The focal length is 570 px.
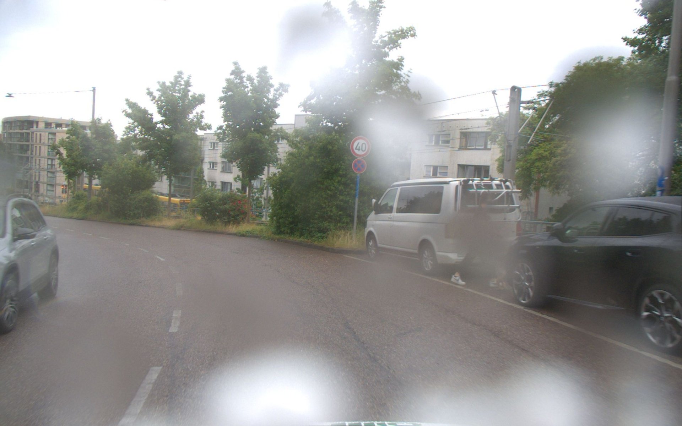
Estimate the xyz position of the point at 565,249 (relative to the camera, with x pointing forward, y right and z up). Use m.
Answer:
(7.75, 2.96, -0.52)

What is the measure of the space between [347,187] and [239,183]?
63021 millimetres

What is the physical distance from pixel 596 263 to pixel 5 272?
7359 millimetres

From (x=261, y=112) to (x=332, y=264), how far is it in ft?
42.0

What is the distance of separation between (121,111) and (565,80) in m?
25.4

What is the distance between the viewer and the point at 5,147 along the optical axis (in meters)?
69.1

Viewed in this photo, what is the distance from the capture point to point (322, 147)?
58.4 feet

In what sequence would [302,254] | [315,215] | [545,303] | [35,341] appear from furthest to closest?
[315,215] → [302,254] → [545,303] → [35,341]

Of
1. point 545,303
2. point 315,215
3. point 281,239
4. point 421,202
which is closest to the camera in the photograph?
point 545,303

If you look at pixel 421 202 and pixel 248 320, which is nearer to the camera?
pixel 248 320

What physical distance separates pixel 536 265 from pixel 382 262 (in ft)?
20.4

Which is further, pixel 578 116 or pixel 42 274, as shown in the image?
pixel 578 116

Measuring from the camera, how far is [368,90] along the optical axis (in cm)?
1914

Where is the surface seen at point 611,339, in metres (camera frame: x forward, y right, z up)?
(6.58, 3.04, -1.42)

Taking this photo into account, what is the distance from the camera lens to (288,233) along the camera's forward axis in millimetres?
21977

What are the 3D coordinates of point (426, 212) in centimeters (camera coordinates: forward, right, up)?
(1209, 169, -7)

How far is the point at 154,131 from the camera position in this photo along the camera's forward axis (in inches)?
1241

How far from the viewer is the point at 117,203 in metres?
36.4

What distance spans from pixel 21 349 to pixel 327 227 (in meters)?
12.5

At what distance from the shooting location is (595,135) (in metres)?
31.2

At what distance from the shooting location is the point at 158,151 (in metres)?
31.2

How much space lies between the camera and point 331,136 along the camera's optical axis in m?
18.0

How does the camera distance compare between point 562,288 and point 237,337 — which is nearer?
point 237,337
